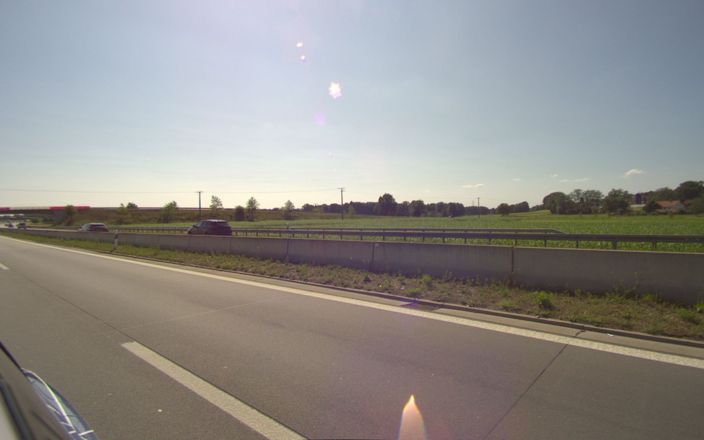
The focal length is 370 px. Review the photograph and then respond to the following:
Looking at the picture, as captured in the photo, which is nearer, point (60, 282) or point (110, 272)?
point (60, 282)

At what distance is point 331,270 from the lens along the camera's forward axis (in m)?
9.93

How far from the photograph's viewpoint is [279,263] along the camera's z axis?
453 inches

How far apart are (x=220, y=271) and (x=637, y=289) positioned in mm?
10551

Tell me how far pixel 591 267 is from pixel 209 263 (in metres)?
11.2

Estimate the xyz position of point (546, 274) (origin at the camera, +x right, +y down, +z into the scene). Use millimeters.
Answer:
(3728, 1015, 6825)

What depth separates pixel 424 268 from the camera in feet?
27.8

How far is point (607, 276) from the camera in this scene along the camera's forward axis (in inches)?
245

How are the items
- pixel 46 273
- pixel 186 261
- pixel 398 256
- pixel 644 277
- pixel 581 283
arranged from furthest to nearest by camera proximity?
pixel 186 261 > pixel 46 273 > pixel 398 256 > pixel 581 283 > pixel 644 277

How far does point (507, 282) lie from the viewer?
705cm

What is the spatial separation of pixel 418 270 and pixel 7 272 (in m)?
13.4

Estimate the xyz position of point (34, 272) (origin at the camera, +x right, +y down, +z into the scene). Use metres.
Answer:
(-10.12, 1.70, 11.86)

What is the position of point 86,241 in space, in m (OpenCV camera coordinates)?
(-19.84, 1.70, 27.92)

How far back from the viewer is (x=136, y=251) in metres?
18.8

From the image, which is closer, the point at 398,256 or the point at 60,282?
the point at 398,256

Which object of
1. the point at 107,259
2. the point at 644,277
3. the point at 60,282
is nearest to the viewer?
the point at 644,277

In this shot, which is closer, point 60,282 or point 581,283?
point 581,283

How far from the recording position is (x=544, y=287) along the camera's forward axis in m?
6.69

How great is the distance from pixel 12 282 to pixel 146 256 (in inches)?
278

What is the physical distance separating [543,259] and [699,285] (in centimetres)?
213

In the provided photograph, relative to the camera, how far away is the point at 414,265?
341 inches

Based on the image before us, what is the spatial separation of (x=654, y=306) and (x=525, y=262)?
206 cm

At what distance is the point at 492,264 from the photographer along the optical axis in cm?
750
